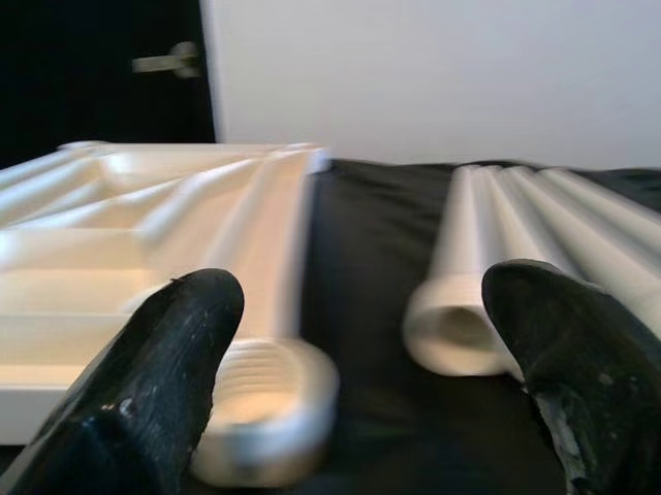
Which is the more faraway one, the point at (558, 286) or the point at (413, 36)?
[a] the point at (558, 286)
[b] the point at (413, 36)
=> b
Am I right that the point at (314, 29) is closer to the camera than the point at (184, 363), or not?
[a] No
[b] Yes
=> a
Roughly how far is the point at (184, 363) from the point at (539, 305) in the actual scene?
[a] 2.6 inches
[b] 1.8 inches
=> a
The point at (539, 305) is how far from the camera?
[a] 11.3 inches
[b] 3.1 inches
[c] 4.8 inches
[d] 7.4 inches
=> b
